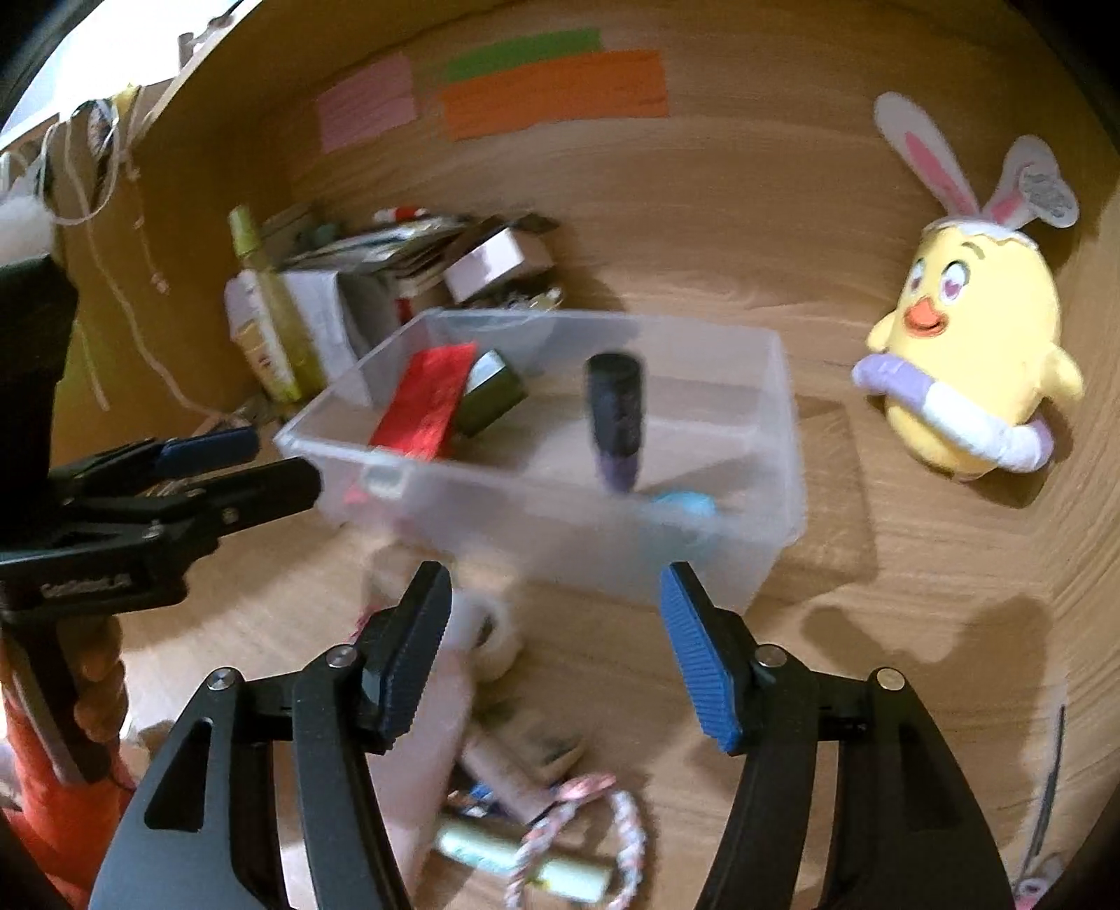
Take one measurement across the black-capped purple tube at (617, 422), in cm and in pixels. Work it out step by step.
Real size: about 2.4 cm
Edge pixels: (590, 423), (643, 422)
Apparent size = sqrt((643 - 590)^2 + (423 - 422)^2) = 53 px
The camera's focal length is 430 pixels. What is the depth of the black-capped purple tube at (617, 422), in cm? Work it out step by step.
Distance = focal length * real size / apparent size = 430 * 2.4 / 53 = 19.5 cm
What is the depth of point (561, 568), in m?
0.195
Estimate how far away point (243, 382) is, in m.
0.427
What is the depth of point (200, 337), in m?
0.357
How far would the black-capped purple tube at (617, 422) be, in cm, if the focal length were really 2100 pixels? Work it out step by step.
Distance = focal length * real size / apparent size = 2100 * 2.4 / 53 = 95.1 cm
